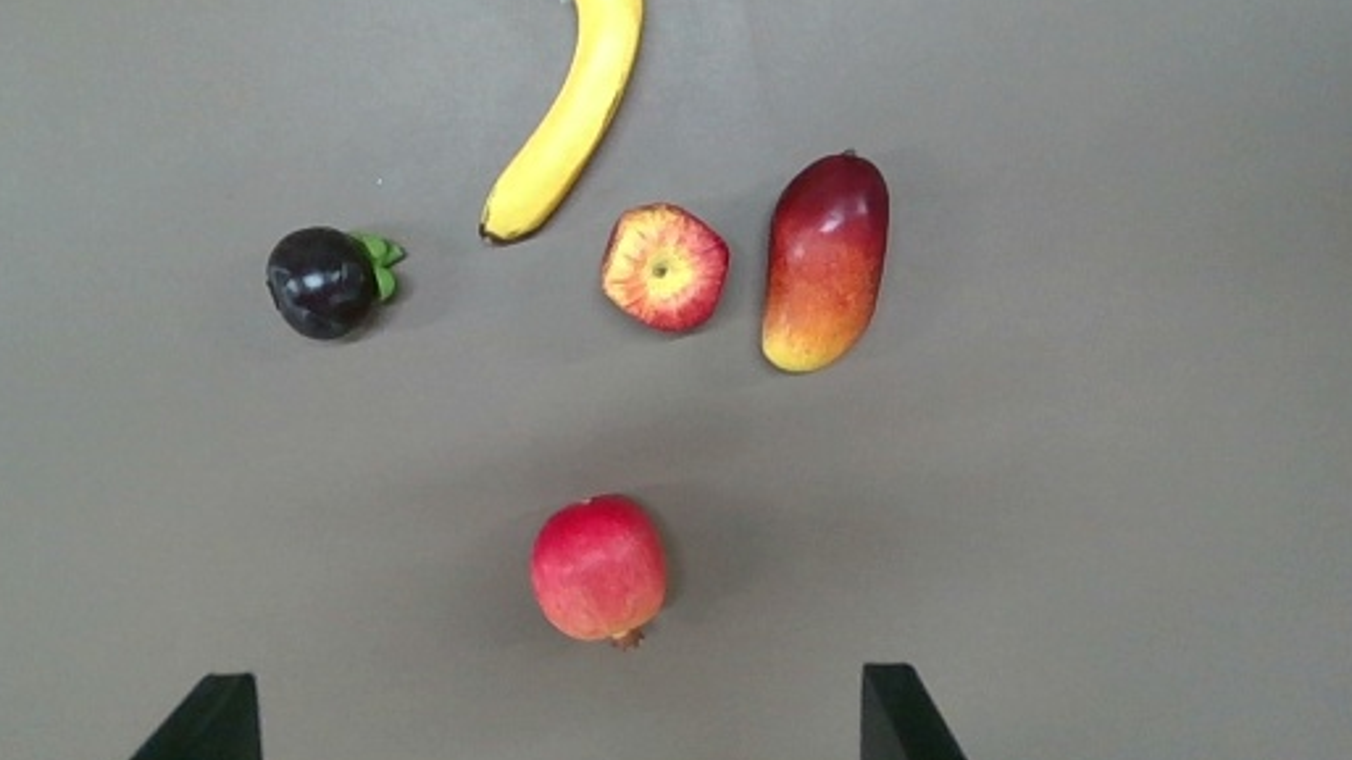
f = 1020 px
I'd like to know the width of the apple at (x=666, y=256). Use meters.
0.064m
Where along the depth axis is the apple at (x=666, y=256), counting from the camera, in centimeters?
54.0cm
